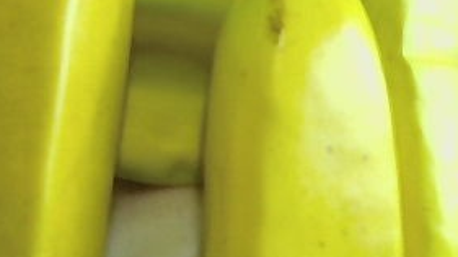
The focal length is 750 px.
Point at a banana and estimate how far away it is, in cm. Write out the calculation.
Position in the image: (303, 254)
Edges: (205, 185), (398, 191)
Span in pixels = sqrt((398 - 205)**2 + (191 - 185)**2) = 193 px
True span ~ 3.7 cm
Depth = focal length * true span / span in pixels = 750 * 3.7 / 193 = 14.4 cm
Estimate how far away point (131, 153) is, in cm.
16.9
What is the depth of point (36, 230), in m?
0.132
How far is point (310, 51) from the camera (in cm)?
14.2
